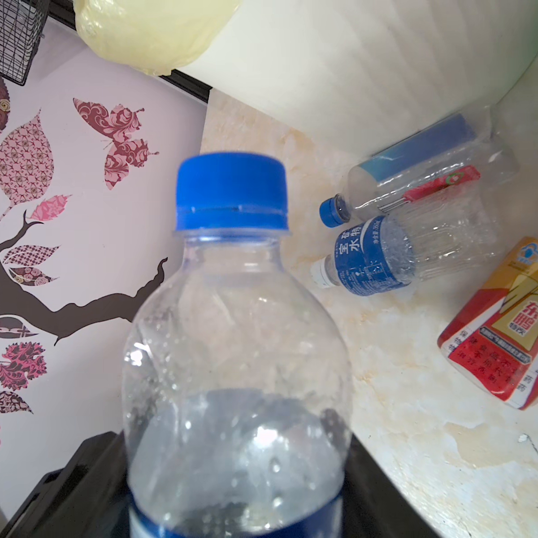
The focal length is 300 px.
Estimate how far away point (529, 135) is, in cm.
23.6
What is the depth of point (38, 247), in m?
0.585
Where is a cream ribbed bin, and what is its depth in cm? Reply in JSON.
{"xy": [375, 61], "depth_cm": 19.3}
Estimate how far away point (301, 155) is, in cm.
43.4
